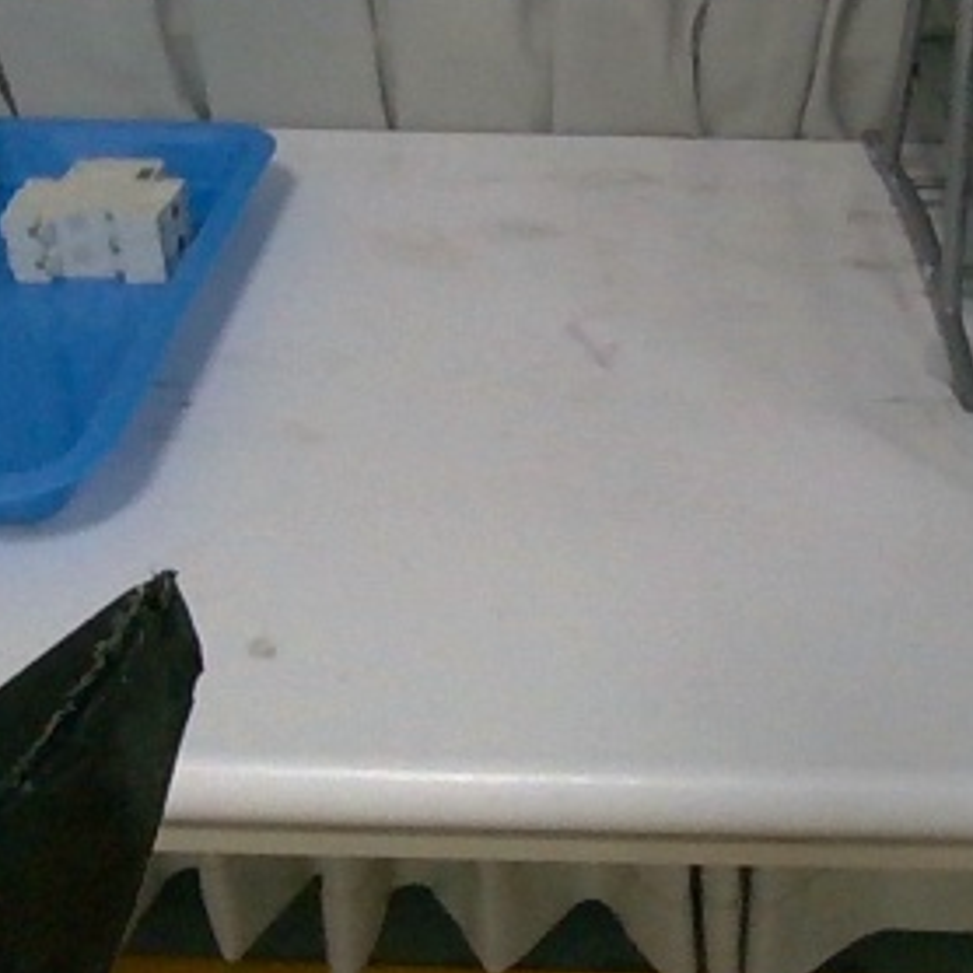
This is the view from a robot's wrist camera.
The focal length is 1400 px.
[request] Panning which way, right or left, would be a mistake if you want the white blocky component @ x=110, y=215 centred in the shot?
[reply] right
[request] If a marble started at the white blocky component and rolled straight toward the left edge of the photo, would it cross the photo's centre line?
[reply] no
